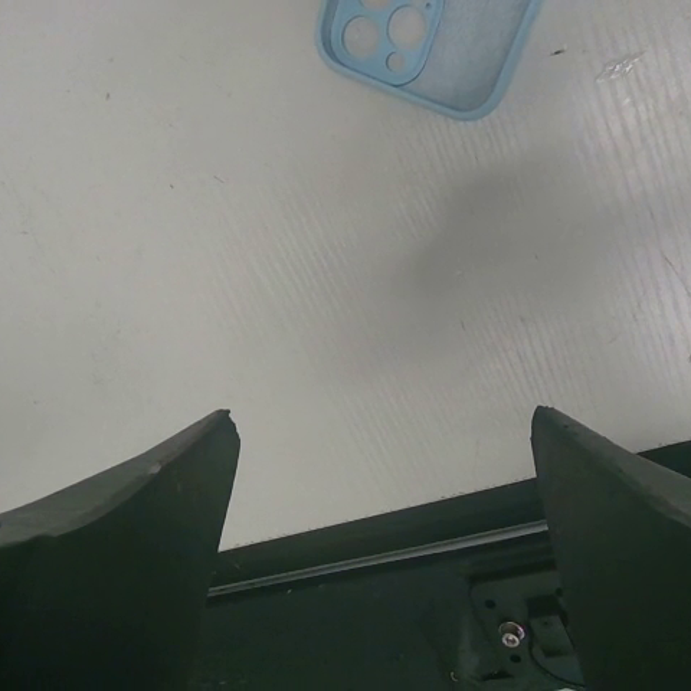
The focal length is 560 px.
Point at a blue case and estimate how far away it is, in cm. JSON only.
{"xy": [439, 53], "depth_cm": 23.1}
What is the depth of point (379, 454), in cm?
30.8
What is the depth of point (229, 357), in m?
0.310
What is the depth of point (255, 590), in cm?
36.4
